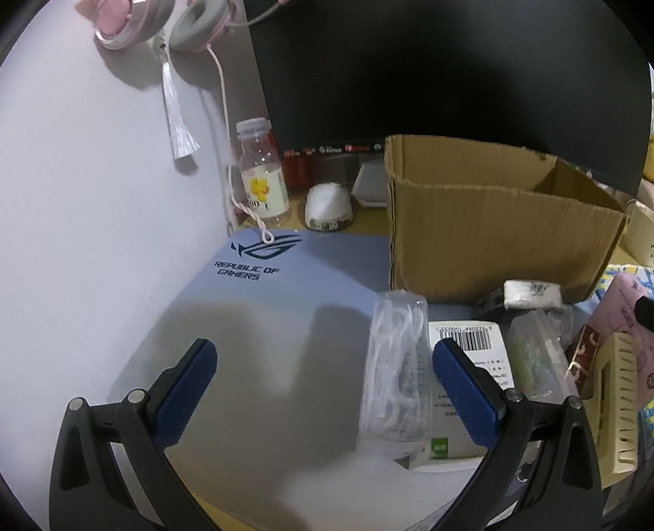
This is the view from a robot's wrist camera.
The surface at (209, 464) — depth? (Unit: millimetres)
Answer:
112
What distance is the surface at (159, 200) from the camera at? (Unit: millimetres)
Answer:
253
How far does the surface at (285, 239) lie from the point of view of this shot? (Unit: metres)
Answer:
0.310
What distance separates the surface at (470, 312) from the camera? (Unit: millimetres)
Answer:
185
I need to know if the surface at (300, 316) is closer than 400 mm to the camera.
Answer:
Yes
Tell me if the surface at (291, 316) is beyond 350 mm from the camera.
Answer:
No
